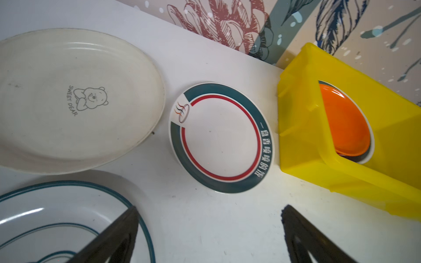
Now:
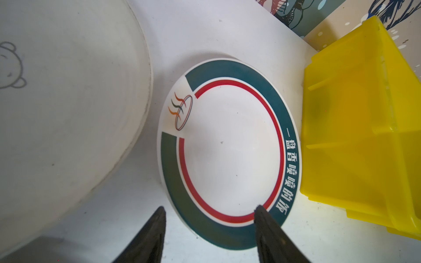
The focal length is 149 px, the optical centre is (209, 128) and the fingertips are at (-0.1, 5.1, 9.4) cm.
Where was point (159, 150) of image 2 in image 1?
[170, 132]
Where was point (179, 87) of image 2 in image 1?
[180, 99]
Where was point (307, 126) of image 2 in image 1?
[280, 121]
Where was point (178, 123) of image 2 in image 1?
[180, 119]
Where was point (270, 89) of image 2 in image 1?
[244, 99]
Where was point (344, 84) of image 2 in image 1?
[296, 86]
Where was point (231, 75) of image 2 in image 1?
[215, 92]
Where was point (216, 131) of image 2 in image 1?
[206, 125]
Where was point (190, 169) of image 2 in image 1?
[189, 146]
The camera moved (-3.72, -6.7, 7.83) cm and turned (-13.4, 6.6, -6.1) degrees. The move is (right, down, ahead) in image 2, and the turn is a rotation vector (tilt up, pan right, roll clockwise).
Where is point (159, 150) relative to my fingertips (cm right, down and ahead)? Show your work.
Match in image 1: (170, 132)
Lens distortion: small
With the camera's turn undone = (170, 132) rotated by (13.4, -6.6, 6.1) degrees = (151, 91)
Disparity in y = 91 - 150 = -59 px
Pixels from centre = 91 - 128 = -37 px
Depth = (focal length * move down - pixels from centre * move ahead) / disparity = (149 * (-6.7) - (-37) * 7.83) / (-59) = (-998.3 - (-289.71)) / (-59) = -708.59 / (-59) = 12.0 cm
Right of the camera = (x - centre x) * depth / focal length = (159 - 209) * 12.0 / 149 = -4.0 cm
Down from the camera = (y - centre y) * depth / focal length = (150 - 128) * 12.0 / 149 = 1.8 cm
Offset = (right, down, depth) - fingertips = (-4.0, 1.8, 12.0) - (-0.1, 5.1, 9.4) = (-3.9, -3.3, 2.6) cm
Between the fingers? no
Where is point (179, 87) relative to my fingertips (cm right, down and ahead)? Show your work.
Match in image 1: (180, 99)
Lens distortion: small
With the camera's turn undone = (180, 99) rotated by (13.4, -6.6, 6.1) degrees = (164, 54)
Disparity in y = 54 - 87 = -33 px
Pixels from centre = 54 - 128 = -74 px
Depth = (focal length * move down - pixels from centre * move ahead) / disparity = (149 * (-6.7) - (-74) * 7.83) / (-33) = (-998.3 - (-579.42)) / (-33) = -418.88 / (-33) = 12.7 cm
Right of the camera ≈ -2.6 cm
Down from the camera ≈ -3.2 cm
Offset = (right, down, depth) - fingertips = (-2.6, -3.2, 12.7) - (-0.1, 5.1, 9.4) = (-2.5, -8.3, 3.3) cm
Between the fingers? no
